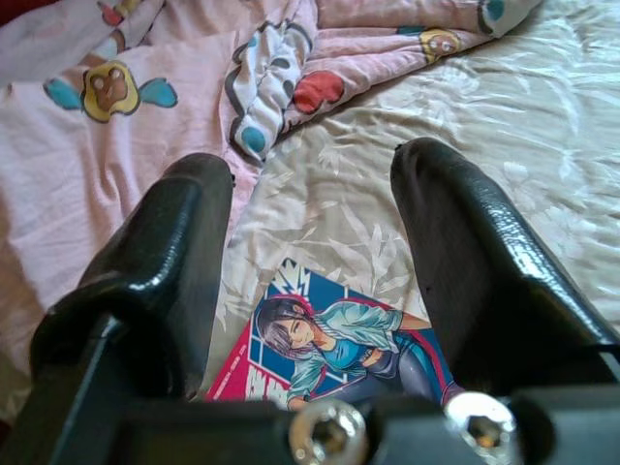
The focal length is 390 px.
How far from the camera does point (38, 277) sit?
0.312 m

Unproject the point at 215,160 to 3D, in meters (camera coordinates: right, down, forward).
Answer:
(-0.022, -0.017, 0.091)

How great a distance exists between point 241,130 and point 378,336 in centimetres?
25.5

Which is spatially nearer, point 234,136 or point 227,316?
point 227,316

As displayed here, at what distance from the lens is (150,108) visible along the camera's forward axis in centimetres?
40.4

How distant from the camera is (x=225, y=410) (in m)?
0.049

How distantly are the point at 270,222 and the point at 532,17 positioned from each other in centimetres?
56.8

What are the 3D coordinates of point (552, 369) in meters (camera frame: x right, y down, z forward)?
(0.040, 0.023, 0.063)

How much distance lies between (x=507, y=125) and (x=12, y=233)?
21.54 inches

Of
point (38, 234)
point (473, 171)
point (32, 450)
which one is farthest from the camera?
point (38, 234)

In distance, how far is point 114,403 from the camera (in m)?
0.060

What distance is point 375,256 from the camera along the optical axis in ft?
1.278

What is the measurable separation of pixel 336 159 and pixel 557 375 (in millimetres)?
412

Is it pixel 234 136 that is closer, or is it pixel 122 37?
pixel 234 136

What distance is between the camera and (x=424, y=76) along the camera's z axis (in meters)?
0.541

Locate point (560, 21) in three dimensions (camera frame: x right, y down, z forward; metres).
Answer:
(0.410, -0.340, 0.620)

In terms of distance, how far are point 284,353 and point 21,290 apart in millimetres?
220

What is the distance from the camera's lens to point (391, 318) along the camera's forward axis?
0.342 m

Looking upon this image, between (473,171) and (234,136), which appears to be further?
(234,136)

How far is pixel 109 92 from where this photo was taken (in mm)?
400

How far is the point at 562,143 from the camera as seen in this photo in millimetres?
479

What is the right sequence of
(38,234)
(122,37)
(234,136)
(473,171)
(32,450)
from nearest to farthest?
1. (32,450)
2. (473,171)
3. (38,234)
4. (234,136)
5. (122,37)

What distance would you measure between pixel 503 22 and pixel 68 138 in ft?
1.969
